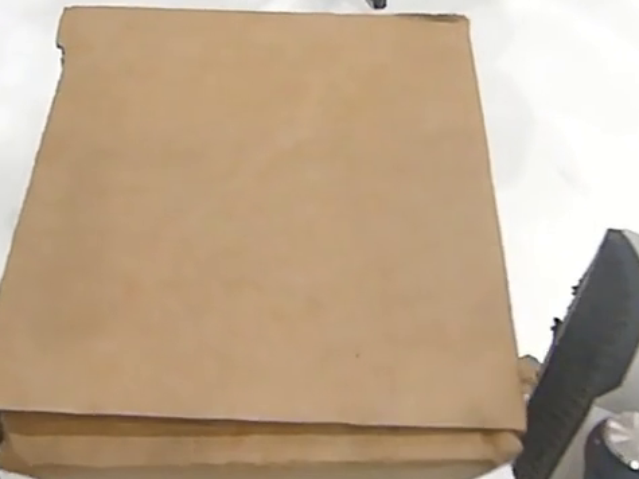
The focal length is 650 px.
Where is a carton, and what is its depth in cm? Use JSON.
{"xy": [261, 230], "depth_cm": 10.3}
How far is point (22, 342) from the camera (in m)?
0.09
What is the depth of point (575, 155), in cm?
21.8
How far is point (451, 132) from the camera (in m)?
0.11
